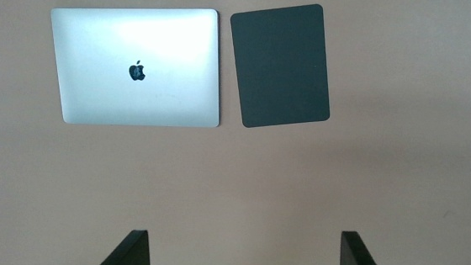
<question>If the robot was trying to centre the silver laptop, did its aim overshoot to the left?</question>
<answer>no</answer>
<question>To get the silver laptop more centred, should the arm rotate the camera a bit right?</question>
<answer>no</answer>
